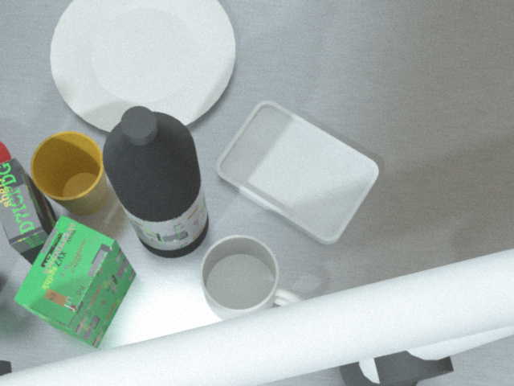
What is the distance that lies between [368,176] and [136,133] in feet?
1.29

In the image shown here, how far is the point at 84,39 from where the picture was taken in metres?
1.09

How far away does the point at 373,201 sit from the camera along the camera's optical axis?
1.03 m

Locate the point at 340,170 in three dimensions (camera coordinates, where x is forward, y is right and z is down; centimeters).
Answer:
(104.0, 10.1, -2.8)

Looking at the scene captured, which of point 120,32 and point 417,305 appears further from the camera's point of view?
point 120,32

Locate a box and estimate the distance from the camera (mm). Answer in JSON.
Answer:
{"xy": [24, 211], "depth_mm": 858}

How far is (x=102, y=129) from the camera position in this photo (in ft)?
3.43

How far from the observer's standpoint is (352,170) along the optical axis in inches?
40.95

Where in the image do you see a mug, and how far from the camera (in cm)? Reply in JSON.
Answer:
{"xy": [242, 277], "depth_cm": 99.8}

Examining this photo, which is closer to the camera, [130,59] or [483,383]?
[483,383]

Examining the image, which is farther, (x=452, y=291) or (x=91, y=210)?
(x=91, y=210)

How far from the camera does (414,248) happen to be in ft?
3.32

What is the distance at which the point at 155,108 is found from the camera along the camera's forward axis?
3.478ft

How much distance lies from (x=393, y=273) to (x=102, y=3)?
504 mm

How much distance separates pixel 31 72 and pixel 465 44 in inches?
21.86

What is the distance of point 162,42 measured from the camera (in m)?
1.09

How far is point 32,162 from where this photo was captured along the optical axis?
938 mm

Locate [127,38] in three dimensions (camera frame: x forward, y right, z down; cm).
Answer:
(109.4, -16.6, -19.8)

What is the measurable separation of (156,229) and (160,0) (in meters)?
0.36
